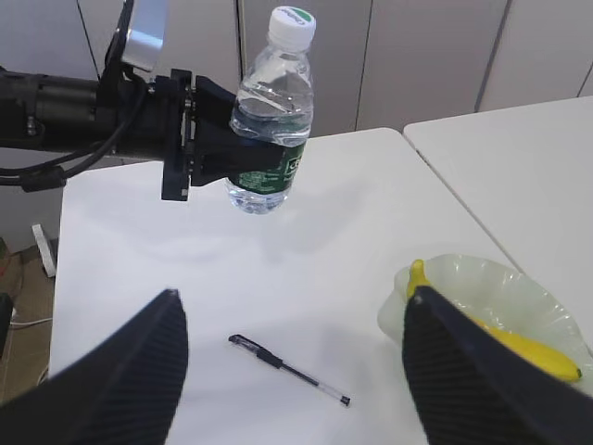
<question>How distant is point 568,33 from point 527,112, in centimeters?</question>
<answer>Around 45.7 centimeters.</answer>
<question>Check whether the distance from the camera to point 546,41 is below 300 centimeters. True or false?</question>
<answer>True.</answer>
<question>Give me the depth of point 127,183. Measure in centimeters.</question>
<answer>Estimated at 75.8 centimeters.</answer>
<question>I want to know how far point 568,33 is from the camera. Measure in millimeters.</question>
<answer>Maybe 1241 millimeters.</answer>
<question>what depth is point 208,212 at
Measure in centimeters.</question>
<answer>Depth: 70.8 centimeters.</answer>
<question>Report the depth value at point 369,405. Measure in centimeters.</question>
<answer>Somewhere near 48.8 centimeters.</answer>
